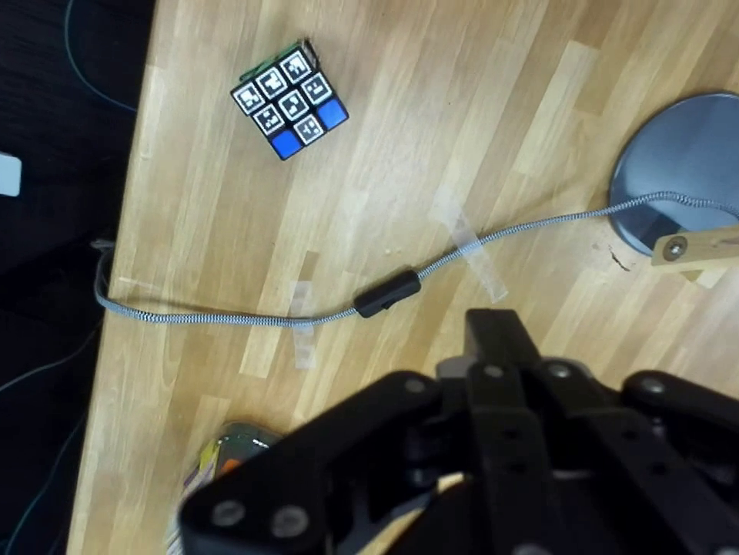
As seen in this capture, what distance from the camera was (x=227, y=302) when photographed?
0.490m

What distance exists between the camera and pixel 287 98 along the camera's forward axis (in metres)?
0.363

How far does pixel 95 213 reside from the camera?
1188 mm

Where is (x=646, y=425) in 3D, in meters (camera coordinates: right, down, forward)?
(0.049, 0.026, 0.098)

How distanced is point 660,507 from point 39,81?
4.089ft

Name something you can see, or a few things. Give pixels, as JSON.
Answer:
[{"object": "taped cord", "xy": [510, 231]}]

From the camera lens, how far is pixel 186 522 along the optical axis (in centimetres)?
8.2

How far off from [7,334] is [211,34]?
1117 mm

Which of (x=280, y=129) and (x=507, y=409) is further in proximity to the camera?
(x=280, y=129)

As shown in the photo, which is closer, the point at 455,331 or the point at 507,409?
the point at 507,409

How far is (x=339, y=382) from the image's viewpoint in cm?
53.9

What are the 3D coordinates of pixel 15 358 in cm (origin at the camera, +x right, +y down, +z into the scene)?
(-77.2, 17.6, 127.0)

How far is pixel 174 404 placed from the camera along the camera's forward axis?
533 millimetres

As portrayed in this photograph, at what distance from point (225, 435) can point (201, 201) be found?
21.9cm

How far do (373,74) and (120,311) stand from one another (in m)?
0.281

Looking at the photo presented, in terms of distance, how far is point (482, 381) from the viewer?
122mm

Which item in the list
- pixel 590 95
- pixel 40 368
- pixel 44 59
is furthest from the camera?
pixel 40 368

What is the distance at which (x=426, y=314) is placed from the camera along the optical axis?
51.4 cm
